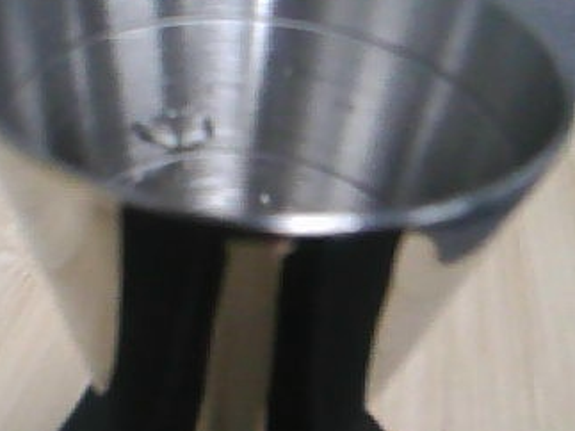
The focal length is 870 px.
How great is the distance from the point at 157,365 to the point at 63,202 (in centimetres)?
1.7

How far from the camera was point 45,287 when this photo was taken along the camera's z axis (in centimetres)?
21.4

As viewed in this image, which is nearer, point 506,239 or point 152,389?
point 152,389

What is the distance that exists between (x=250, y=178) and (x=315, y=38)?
21 mm

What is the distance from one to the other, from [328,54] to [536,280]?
0.160 metres

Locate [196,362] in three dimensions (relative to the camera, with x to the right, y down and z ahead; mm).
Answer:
(-7, 11, 69)

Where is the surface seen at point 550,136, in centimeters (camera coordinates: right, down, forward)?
(2.3, -0.7, 8.1)

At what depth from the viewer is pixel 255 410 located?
0.239 feet

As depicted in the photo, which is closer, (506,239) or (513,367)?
(513,367)

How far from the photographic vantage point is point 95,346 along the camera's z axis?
76 mm

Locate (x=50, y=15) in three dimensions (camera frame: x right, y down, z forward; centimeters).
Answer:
(-2.5, -2.2, 9.2)

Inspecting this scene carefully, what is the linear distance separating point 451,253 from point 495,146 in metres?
0.030

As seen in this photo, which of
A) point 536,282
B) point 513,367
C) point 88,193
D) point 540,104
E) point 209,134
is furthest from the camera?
point 536,282

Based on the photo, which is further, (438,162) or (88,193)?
(438,162)

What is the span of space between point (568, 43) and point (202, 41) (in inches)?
14.53

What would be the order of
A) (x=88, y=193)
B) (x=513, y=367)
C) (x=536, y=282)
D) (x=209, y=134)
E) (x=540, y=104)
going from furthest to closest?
(x=536, y=282) > (x=513, y=367) > (x=209, y=134) > (x=540, y=104) > (x=88, y=193)

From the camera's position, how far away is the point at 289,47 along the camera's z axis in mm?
109

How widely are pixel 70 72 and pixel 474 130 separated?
1.77 inches

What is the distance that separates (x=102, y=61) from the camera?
100 millimetres

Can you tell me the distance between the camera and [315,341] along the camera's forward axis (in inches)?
2.61

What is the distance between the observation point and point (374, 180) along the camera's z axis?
11.1 centimetres

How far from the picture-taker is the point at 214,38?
108 mm

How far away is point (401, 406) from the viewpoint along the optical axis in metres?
0.203
